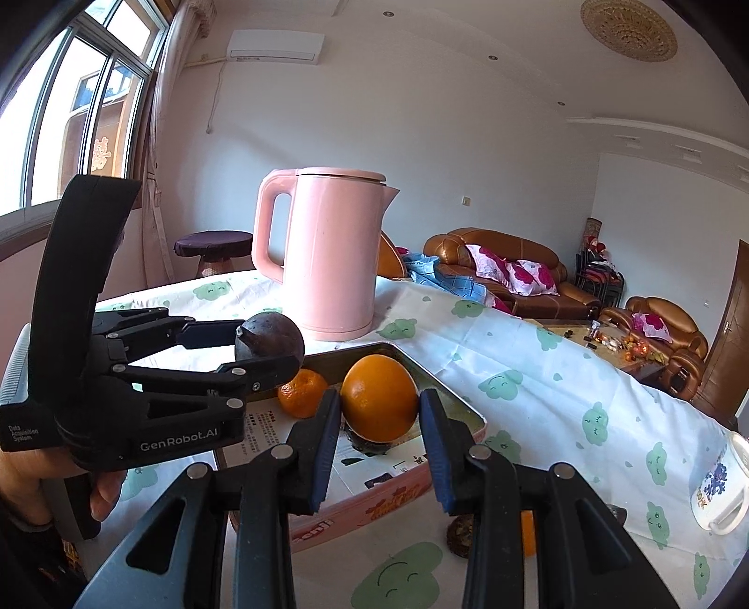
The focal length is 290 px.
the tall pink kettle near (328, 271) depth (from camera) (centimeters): 35.9
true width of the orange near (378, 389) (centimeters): 3.3
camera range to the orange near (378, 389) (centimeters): 11.6
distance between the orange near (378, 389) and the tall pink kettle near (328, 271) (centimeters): 26.8
